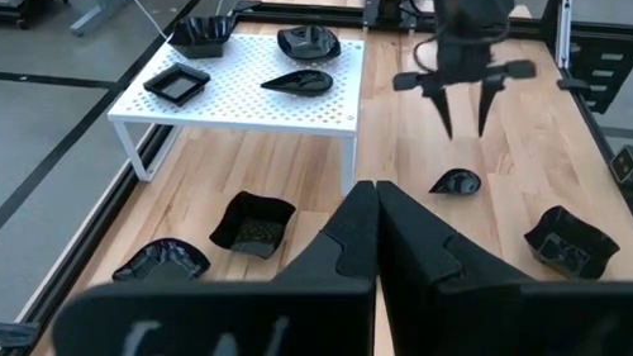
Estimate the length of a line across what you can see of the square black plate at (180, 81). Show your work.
True span: about 6.4 cm
Edge pixels: (159, 96), (199, 69)
Apparent span = sqrt((199 - 159)^2 + (96 - 69)^2) = 48 px
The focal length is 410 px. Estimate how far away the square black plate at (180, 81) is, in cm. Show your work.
Distance from the camera = focal length * true span / apparent span = 410 * 6.4 / 48 = 54.7 cm
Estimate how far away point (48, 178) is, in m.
1.679
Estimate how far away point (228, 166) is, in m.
0.632
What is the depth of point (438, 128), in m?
0.706
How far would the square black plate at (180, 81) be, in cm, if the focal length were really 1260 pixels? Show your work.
Distance from the camera = focal length * true span / apparent span = 1260 * 6.4 / 48 = 168.0 cm
